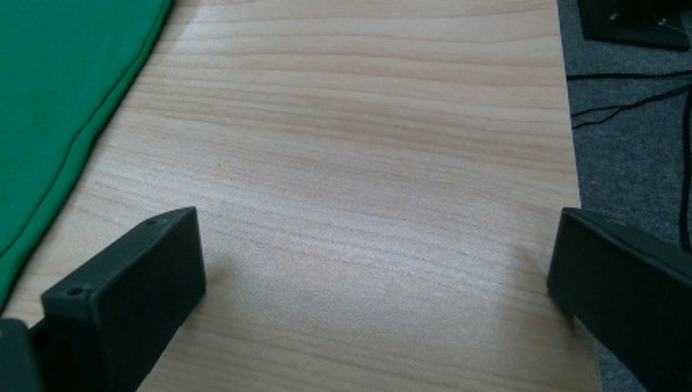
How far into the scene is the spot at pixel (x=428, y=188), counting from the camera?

0.117 metres

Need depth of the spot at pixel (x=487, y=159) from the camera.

0.121 metres

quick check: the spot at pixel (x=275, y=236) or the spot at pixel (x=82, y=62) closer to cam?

the spot at pixel (x=275, y=236)

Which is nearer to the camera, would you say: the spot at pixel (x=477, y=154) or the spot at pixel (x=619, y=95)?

the spot at pixel (x=477, y=154)

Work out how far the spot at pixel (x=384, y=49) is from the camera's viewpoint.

0.149 metres

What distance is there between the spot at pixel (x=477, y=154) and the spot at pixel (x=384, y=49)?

0.061 metres

